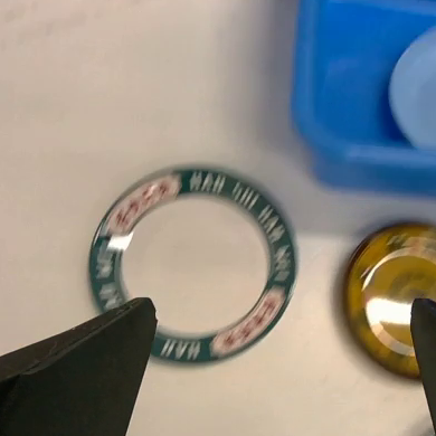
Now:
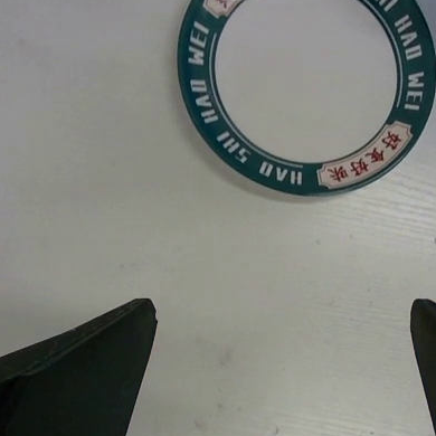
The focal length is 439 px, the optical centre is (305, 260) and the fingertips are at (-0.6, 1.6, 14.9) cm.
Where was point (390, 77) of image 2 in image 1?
[260, 259]
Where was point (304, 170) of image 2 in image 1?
[201, 342]
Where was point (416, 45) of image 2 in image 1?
[278, 228]
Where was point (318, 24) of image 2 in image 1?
[197, 229]
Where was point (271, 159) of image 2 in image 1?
[172, 335]
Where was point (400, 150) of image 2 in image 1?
[276, 313]
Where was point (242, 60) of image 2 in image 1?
[141, 266]
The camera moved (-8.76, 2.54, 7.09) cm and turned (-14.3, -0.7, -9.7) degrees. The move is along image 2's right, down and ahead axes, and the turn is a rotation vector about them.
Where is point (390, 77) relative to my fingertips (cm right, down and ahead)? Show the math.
Same point in image 1: (260, 259)
Lens distortion: small
With the camera's turn undone = (260, 259) rotated by (14.3, 0.7, 9.7) degrees = (274, 140)
Parallax in x = 274 − 390 = -116 px
Pixels from centre = 274 − 305 = -31 px
Depth = (focal length × move right − pixels from centre × move ahead) / parallax = (439 × (-8.76) − (-31) × 7.09) / (-116) = (-3845.64 − (-219.79)) / (-116) = -3625.85 / (-116) = 31.3 cm
Right of the camera = (x − centre x) × depth / focal length = (390 − 305) × 31.3 / 439 = 6.1 cm
Down from the camera = (y − centre y) × depth / focal length = (77 − 260) × 31.3 / 439 = -13.0 cm
From the fingertips = (right, down, depth) − fingertips = (6.1, -13.0, 31.3) − (-0.6, 1.6, 14.9) = (6.7, -14.6, 16.4) cm
Between the fingers? no
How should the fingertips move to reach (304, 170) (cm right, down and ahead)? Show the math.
Same point in image 1: (201, 342)
Lens distortion: small
With the camera's turn undone = (201, 342) rotated by (14.3, 0.7, 9.7) degrees = (205, 214)
Parallax in x = 205 − 304 = -99 px
Pixels from centre = 205 − 305 = -100 px
Depth = (focal length × move right − pixels from centre × move ahead) / parallax = (439 × (-8.76) − (-100) × 7.09) / (-99) = (-3845.64 − (-709)) / (-99) = -3136.64 / (-99) = 31.7 cm
Right of the camera = (x − centre x) × depth / focal length = (304 − 305) × 31.7 / 439 = -0.1 cm
Down from the camera = (y − centre y) × depth / focal length = (170 − 260) × 31.7 / 439 = -6.5 cm
From the fingertips = (right, down, depth) − fingertips = (-0.1, -6.5, 31.7) − (-0.6, 1.6, 14.9) = (0.5, -8.1, 16.8) cm
Between the fingers? no
